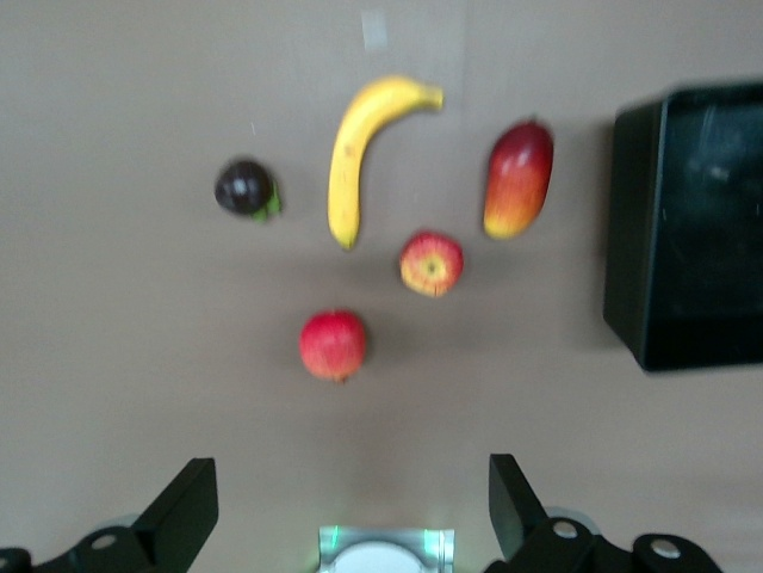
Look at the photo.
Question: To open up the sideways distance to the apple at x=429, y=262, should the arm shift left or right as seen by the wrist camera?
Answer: left

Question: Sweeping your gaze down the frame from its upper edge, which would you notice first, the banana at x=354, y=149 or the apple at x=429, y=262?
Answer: the banana

